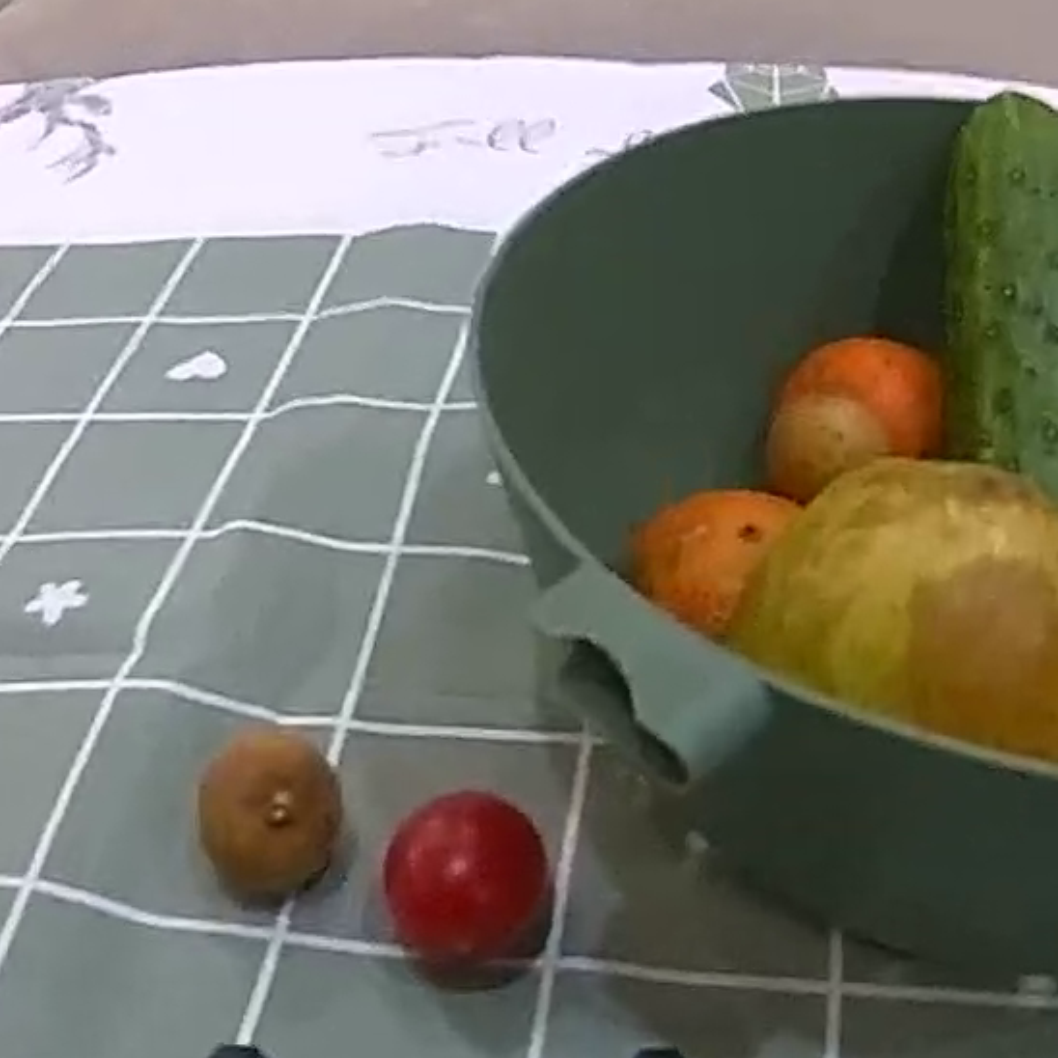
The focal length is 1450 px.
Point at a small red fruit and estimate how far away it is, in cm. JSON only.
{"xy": [466, 863], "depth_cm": 23.2}
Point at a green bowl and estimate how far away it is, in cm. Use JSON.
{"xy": [638, 331], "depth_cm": 27.8}
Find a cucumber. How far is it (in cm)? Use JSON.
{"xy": [1033, 323], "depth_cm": 24.9}
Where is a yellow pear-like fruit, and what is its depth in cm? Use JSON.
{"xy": [927, 593], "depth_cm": 18.8}
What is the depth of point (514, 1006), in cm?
23.7
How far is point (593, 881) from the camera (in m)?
0.252
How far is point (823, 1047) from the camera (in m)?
0.225
